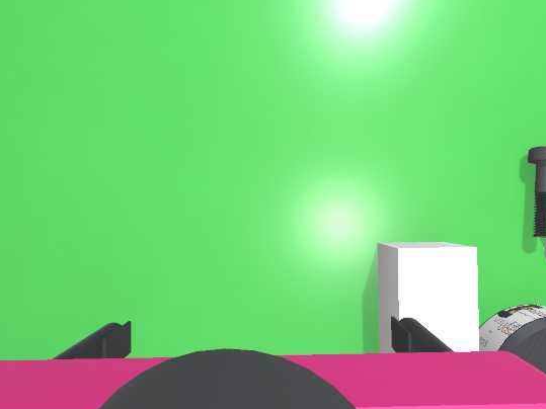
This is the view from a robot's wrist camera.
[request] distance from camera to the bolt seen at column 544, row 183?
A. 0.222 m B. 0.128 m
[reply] A
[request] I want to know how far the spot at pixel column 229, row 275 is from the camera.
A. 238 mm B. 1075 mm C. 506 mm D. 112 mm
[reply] A
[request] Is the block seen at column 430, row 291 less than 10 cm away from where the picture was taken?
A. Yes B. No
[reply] B
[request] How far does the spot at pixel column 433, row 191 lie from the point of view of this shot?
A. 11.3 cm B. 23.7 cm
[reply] B
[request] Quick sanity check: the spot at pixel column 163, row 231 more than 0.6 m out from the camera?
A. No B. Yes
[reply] A
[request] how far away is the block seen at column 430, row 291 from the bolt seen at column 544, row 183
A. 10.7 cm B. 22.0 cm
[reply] A
